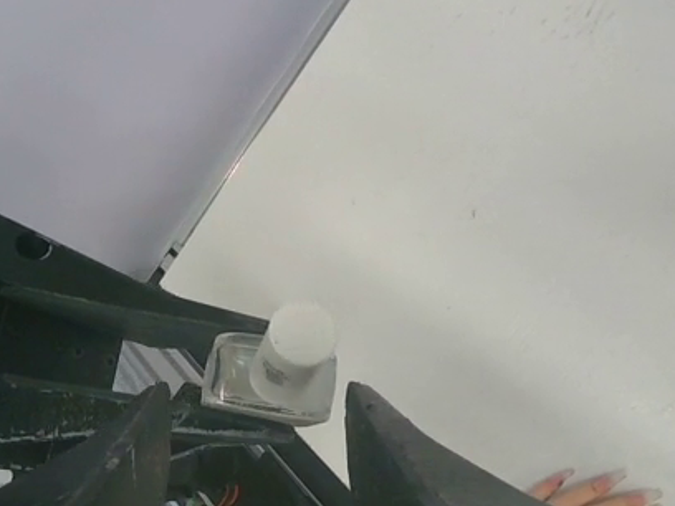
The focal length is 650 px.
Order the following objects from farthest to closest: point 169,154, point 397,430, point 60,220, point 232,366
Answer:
1. point 169,154
2. point 60,220
3. point 232,366
4. point 397,430

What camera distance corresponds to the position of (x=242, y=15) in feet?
2.583

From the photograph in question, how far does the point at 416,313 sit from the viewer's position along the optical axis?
0.613 metres

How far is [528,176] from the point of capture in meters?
0.601

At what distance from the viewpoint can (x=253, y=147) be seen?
791 mm

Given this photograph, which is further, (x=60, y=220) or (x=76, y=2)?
(x=60, y=220)

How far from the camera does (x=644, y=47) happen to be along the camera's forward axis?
0.589 meters

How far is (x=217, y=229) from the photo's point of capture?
2.560 feet

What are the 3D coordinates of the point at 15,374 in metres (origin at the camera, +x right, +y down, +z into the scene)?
(-0.096, 0.036, 0.181)

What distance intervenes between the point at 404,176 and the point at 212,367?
1.698 ft

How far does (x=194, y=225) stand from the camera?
0.825m

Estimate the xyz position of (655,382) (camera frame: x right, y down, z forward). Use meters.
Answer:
(0.235, 0.098, 0.499)

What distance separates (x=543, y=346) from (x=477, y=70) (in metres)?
0.281

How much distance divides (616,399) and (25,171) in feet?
2.039

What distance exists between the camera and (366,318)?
636mm

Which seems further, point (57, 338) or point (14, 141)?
point (14, 141)

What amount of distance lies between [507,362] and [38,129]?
0.533 metres
